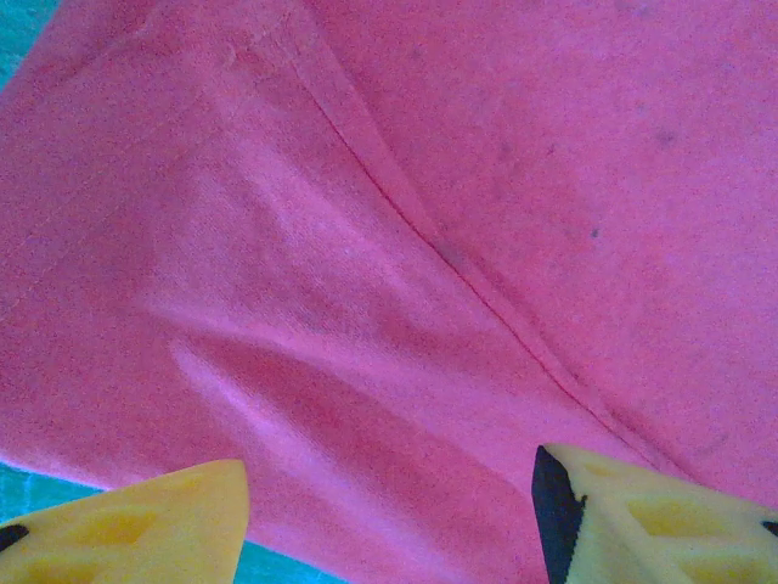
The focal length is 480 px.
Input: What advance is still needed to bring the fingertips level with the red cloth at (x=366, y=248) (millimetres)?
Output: About 51 millimetres.
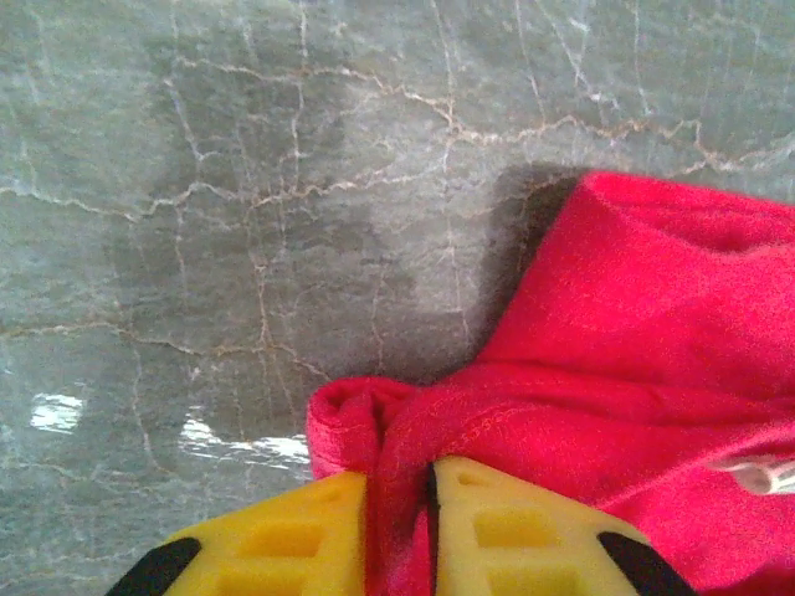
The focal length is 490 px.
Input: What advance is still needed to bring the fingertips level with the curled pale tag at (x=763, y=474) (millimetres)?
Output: About 15 millimetres.
